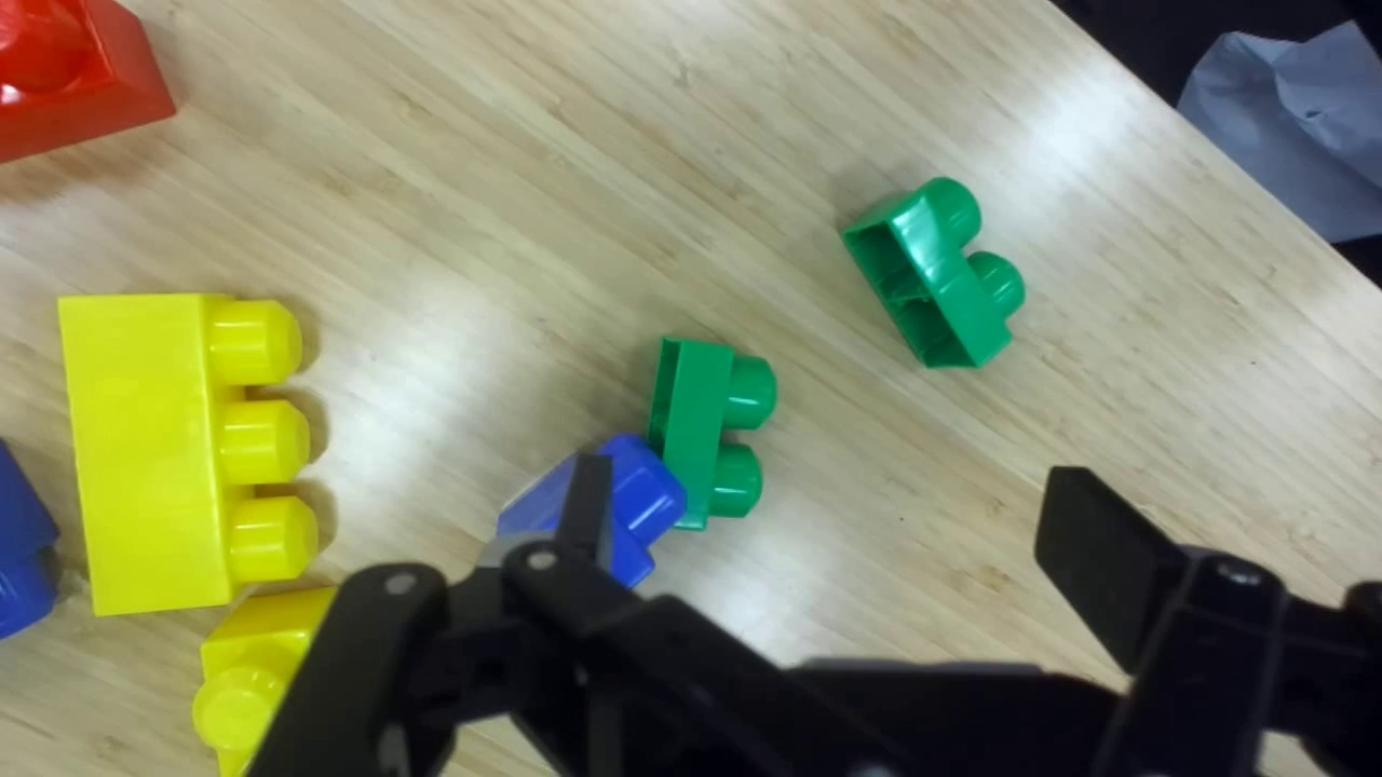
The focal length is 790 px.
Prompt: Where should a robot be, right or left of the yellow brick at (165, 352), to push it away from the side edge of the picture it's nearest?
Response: left

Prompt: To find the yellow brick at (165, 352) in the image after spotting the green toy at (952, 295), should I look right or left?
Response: left

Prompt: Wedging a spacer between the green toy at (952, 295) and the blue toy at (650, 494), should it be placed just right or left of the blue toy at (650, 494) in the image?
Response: right

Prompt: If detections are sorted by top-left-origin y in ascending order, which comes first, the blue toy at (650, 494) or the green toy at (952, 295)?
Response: the green toy

